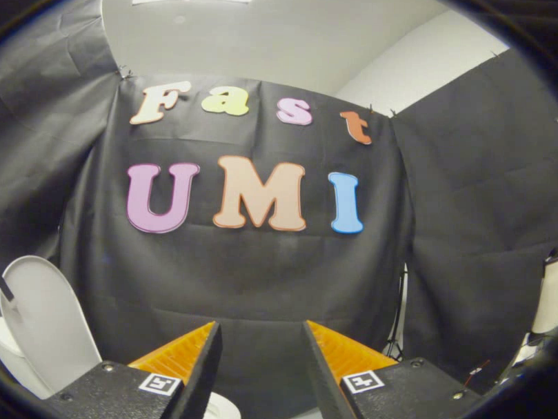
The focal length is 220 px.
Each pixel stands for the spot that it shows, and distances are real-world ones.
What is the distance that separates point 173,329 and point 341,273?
630 millimetres

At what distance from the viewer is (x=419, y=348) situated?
660 millimetres

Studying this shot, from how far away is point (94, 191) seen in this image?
2.211ft

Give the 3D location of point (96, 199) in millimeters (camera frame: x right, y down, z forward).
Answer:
(-727, -64, 665)

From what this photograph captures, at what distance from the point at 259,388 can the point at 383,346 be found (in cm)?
58.9

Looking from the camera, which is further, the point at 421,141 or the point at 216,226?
the point at 421,141

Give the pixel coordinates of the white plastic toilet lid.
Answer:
(47, 322)

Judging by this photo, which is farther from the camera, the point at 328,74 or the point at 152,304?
the point at 328,74

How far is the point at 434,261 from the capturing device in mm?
771

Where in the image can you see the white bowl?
(223,418)

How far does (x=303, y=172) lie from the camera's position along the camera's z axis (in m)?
0.881

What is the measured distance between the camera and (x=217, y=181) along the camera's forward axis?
791 millimetres

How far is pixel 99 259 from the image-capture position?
576mm

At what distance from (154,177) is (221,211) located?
1.041 ft

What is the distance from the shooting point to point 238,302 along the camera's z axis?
25.37 inches

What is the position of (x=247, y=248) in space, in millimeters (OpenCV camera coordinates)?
(-101, 145, 716)

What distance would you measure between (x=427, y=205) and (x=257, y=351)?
1.042 m

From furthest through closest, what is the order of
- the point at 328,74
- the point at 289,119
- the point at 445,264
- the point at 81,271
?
the point at 328,74
the point at 289,119
the point at 445,264
the point at 81,271

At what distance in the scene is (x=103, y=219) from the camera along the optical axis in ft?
2.104
